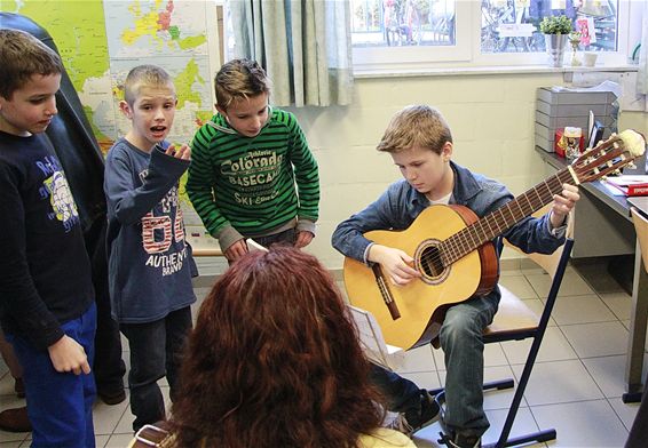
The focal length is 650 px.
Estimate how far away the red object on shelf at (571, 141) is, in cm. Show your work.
Edges: (565, 126), (565, 157)
Physical span ≈ 14.5 cm
Apparent span = 157 - 126 = 31 px
Depth = focal length · physical span / apparent span = 650 · 14.5 / 31 = 304.0 cm
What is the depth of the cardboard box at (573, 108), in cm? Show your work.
Edges: (535, 108), (611, 112)
Physical span ≈ 35.6 cm
Apparent span = √((611 - 535)² + (112 - 108)²) = 76 px
Depth = focal length · physical span / apparent span = 650 · 35.6 / 76 = 304.5 cm
